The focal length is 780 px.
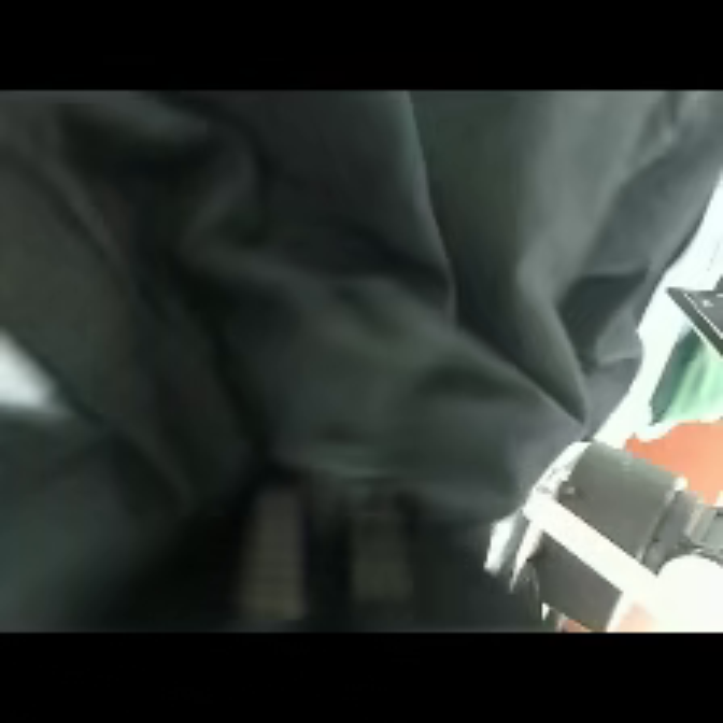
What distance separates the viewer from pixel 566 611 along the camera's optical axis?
61.0 cm

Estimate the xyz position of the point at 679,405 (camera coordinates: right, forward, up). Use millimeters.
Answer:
(397, 900, -36)

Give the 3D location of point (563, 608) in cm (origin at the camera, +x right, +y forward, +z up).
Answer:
(17.9, 61.3, -18.6)

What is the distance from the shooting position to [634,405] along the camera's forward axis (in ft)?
2.574

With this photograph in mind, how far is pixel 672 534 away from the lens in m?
0.576

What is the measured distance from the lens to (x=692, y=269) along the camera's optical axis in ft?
2.330

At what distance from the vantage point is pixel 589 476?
0.603 metres

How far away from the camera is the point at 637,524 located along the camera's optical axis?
57.9 centimetres

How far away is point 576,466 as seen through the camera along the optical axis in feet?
1.998

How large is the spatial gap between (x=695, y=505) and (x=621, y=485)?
0.177 ft

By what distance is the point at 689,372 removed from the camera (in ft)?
2.931

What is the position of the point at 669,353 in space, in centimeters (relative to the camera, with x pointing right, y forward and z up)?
(35.5, 82.6, 2.2)

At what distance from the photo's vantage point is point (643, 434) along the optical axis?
0.891 metres
